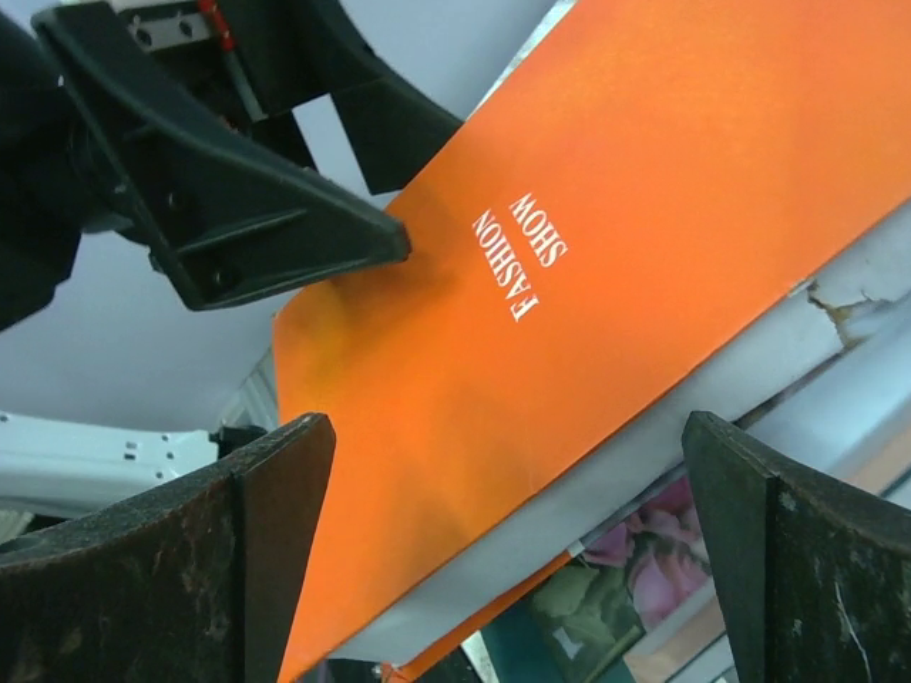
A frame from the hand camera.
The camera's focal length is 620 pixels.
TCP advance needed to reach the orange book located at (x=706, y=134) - 5.9 centimeters.
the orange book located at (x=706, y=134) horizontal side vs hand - Right.
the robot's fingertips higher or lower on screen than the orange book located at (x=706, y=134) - Lower.
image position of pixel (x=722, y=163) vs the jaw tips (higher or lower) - Higher.
